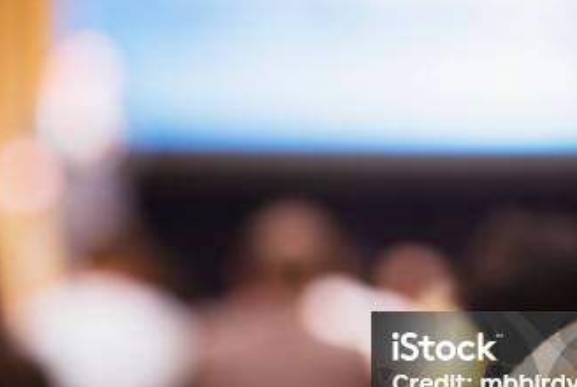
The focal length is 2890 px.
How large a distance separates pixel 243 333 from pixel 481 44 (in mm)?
4619

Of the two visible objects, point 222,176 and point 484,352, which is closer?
point 484,352

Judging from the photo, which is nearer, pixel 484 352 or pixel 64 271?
pixel 484 352

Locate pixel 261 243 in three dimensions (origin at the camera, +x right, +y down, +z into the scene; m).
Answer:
(-0.07, 0.14, 7.93)

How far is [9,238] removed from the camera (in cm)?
1222

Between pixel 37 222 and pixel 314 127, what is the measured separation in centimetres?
132

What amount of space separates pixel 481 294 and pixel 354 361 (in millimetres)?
3507

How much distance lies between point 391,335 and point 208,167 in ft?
31.1

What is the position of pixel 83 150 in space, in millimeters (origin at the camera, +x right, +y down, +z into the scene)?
(-807, -170, 11376)

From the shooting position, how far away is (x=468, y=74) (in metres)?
11.5

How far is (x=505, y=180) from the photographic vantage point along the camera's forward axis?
11.8 m

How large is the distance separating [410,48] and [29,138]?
1.65 m

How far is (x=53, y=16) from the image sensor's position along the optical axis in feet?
39.0

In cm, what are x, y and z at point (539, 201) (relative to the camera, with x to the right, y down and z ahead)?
(101, 3, 1169)

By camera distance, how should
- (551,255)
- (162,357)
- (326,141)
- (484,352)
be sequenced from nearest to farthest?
(484,352) < (551,255) < (162,357) < (326,141)

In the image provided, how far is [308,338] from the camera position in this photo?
6855mm

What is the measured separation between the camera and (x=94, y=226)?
11.5 m

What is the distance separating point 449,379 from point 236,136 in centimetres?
946

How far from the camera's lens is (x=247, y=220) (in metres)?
12.0

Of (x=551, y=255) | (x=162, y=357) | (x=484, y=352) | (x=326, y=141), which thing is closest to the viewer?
(x=484, y=352)

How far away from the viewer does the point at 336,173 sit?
38.6 feet

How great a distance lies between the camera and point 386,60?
37.9 feet

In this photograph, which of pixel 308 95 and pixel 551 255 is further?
pixel 308 95
